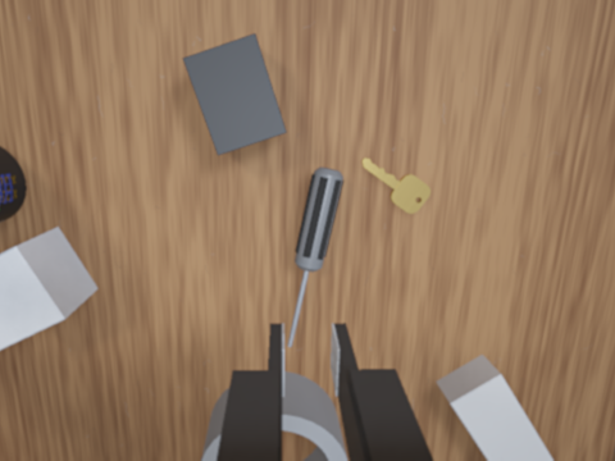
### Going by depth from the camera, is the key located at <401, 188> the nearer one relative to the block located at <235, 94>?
no

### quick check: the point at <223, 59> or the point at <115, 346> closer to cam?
Closer: the point at <223, 59>

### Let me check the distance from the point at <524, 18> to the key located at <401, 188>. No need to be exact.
Estimated: 5 inches.

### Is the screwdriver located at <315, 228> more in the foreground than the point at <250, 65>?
no

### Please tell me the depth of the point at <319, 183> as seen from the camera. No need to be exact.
Close to 10 inches.

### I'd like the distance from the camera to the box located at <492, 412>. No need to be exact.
The depth is 12 inches.

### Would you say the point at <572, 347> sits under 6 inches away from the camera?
no

